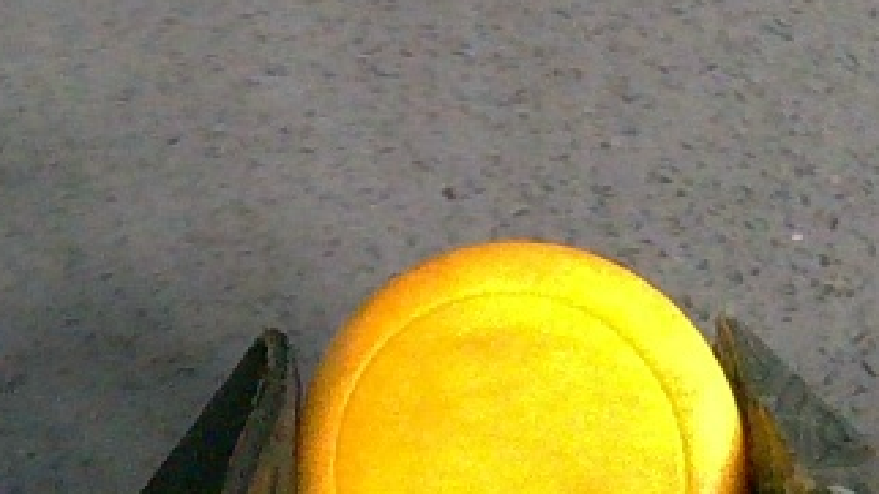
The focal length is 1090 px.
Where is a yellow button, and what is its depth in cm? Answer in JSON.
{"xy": [522, 443], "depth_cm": 8.3}
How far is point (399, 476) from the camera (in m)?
0.084
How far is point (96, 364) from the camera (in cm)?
25.4
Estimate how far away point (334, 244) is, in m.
0.267
